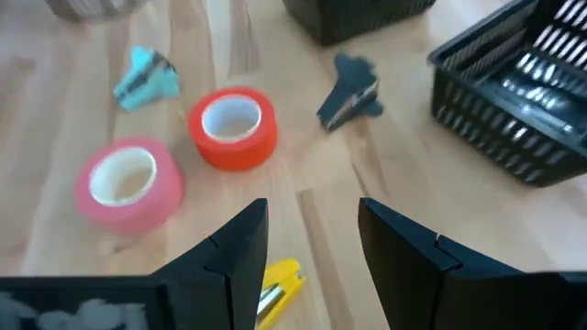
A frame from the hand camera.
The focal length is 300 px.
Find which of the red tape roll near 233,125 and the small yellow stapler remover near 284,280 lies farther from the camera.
The red tape roll.

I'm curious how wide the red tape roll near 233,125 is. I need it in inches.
2.3 inches.

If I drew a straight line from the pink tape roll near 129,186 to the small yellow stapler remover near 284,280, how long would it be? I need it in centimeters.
13.2 centimeters.

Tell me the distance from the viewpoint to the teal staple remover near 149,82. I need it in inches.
9.7 inches.

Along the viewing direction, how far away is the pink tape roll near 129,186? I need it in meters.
0.212 meters.

